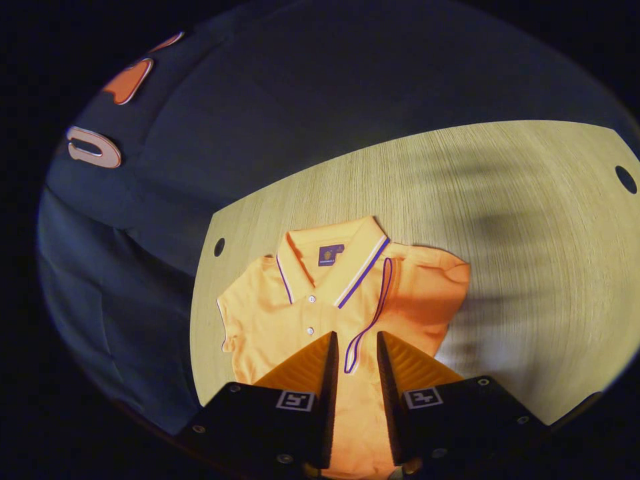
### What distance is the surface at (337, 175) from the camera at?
It's roughly 0.321 metres from the lens.

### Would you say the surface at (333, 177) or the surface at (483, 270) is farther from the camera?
The surface at (333, 177) is the more distant one.

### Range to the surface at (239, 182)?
Around 0.428 metres.

